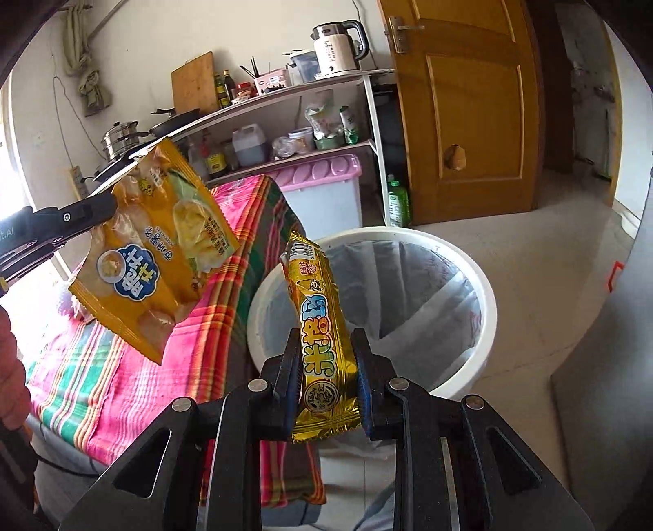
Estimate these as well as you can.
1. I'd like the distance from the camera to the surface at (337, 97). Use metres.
1.048 m
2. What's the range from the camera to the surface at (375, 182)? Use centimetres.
133.5 cm
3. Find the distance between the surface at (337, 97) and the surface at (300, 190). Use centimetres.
57.5 cm
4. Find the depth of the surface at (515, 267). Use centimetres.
80.5 cm
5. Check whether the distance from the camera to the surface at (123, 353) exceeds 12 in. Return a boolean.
False
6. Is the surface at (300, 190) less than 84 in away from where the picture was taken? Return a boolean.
True
